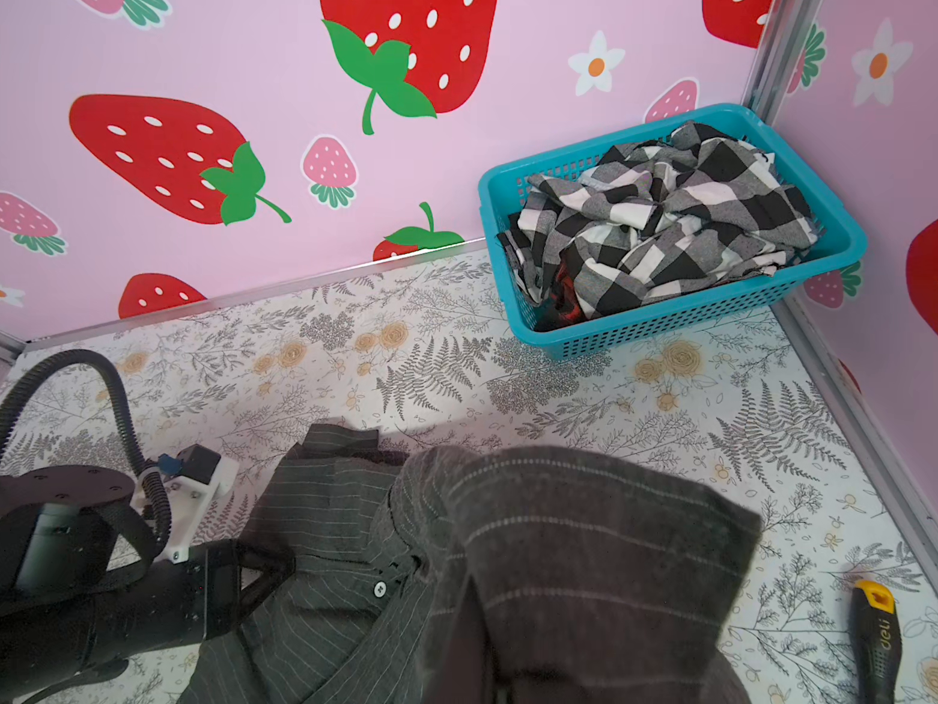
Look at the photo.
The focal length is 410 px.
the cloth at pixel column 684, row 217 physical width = 304 mm.
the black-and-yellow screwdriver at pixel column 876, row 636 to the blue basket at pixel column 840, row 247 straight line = 310 mm.
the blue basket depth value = 395 mm.
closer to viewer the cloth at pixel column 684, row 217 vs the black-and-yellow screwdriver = The black-and-yellow screwdriver.
